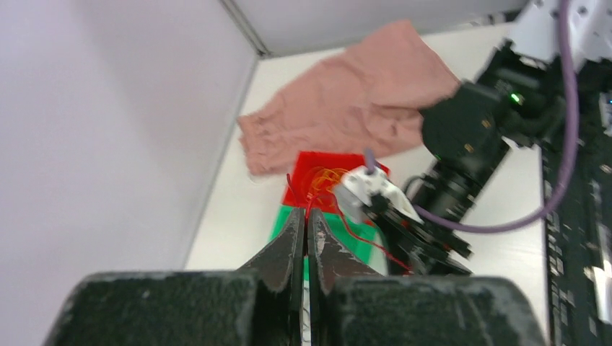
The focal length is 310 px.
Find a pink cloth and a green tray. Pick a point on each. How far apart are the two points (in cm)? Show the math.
Pink cloth: at (343, 111), depth ≈ 71.3 cm
Green tray: at (364, 231), depth ≈ 55.5 cm
Offset in the image plane ≈ 24.6 cm
Depth offset = 71.3 - 55.5 = 15.8 cm
Straight-line distance = √(offset in the image plane² + depth offset²) = √(24.6² + 15.8²) = 29.2 cm
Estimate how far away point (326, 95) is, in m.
0.752
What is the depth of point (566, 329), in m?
0.424
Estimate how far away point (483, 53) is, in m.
0.662
